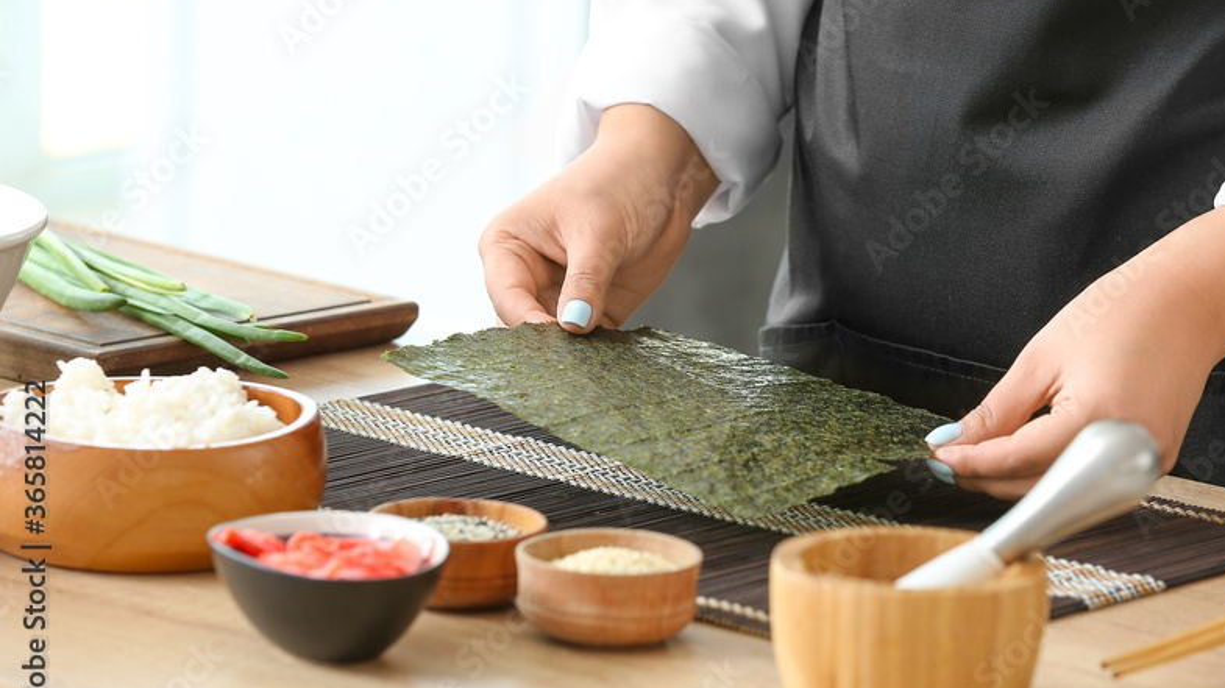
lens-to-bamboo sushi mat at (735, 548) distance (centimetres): 115.6
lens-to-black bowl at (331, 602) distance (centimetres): 97.9
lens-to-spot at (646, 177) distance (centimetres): 147.4
